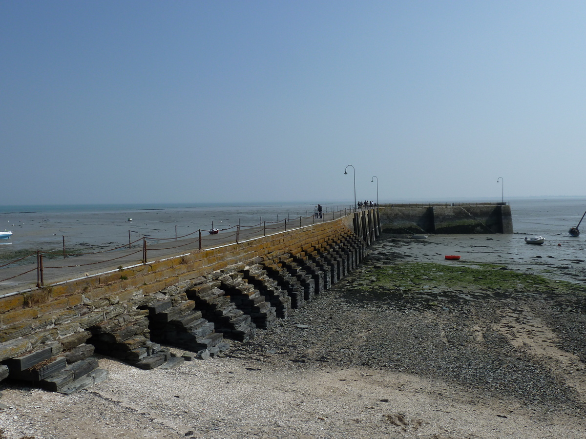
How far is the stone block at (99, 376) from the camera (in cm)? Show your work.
Endpoints: (92, 379), (108, 371)
Actual size ≈ 33.6 cm
Apparent size = √((108 - 92)² + (379 - 371)²) = 18 px
Focal length ≈ 400 px
Distance from the camera = focal length × actual size / apparent size = 400 × 33.6 / 18 = 746.7 cm
